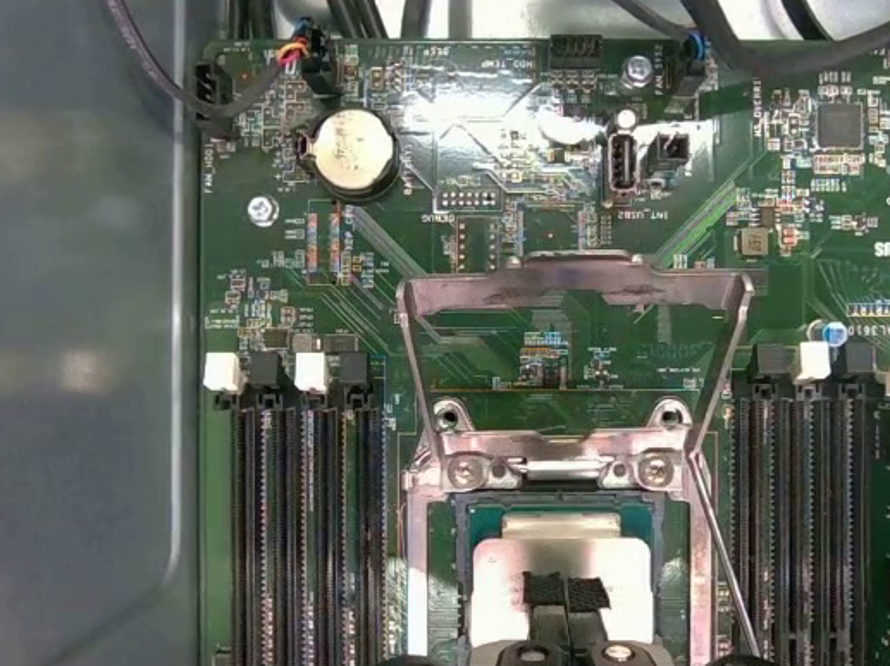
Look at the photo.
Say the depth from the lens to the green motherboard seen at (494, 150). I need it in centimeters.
17.5 cm
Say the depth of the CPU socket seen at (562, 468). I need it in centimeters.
16.5 cm
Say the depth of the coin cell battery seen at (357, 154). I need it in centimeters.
16.8 cm
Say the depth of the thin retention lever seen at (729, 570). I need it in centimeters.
17.3 cm
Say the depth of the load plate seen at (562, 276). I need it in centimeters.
17.3 cm
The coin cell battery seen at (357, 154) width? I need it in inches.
0.9 in
